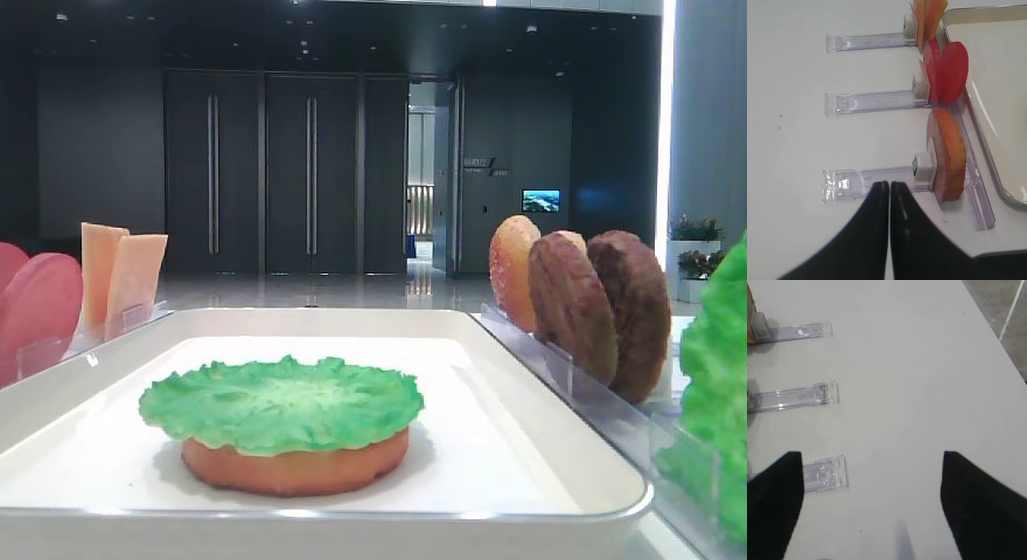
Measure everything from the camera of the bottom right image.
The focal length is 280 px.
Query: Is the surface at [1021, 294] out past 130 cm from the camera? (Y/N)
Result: Y.
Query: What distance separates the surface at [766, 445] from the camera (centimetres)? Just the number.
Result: 35.8
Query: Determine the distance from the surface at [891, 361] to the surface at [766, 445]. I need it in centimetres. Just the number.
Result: 22.1
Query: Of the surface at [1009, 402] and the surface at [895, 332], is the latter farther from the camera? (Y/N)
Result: Y.
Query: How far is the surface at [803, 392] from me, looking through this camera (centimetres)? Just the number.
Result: 40.9
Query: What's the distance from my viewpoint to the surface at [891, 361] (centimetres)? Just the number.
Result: 44.5
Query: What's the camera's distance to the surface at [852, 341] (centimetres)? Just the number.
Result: 47.3
